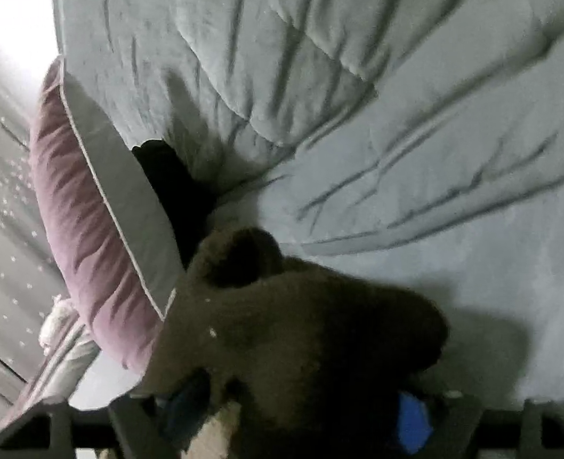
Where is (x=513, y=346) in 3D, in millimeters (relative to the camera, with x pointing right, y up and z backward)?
(83, -39, -119)

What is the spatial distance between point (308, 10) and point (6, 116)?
9.217ft

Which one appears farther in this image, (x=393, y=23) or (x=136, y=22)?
(x=136, y=22)

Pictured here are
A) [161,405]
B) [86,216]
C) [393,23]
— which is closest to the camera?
[161,405]

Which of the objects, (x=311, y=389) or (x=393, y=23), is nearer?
(x=311, y=389)

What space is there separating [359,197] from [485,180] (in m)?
0.104

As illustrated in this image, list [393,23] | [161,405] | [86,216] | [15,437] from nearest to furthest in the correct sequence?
1. [15,437]
2. [161,405]
3. [393,23]
4. [86,216]

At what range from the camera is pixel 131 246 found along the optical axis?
39.5cm

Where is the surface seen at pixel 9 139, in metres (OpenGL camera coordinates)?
(-1.819, 0.672, -2.156)

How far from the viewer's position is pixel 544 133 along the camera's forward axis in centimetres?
13.1

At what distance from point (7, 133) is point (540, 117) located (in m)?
2.873

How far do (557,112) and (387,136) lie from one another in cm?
11.4

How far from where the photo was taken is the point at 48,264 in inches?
86.57

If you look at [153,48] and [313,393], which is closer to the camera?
[313,393]

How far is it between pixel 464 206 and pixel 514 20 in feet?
0.304

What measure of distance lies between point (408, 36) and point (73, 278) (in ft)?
1.294

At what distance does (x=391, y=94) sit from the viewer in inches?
8.75

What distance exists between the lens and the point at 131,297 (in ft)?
1.266

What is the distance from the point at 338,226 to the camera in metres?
0.283

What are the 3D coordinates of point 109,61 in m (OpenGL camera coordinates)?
(-0.294, 0.296, -0.592)

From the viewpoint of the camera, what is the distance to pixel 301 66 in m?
0.257

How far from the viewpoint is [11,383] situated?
1883 millimetres

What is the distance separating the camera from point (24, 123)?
2.244 m
